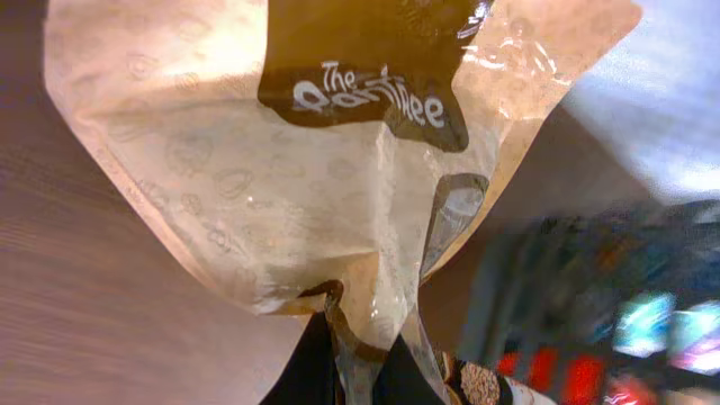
Along the viewing direction, how far away is the point at x=21, y=232? Measure in inches. 5.9
4 inches: is the point at x=21, y=279 farther than that from the camera? Return a boolean. True
I want to know how far the point at x=57, y=341 is from the camera. Measure in inches. 6.1
Which sits in front relative to the camera, the point at x=485, y=343 or the point at x=48, y=168? point at x=48, y=168
Pick the nearer of the point at x=497, y=356 and the point at x=41, y=234. point at x=41, y=234
What distance separates the point at x=41, y=234 from the point at x=497, y=356? Measure in inches. 10.1
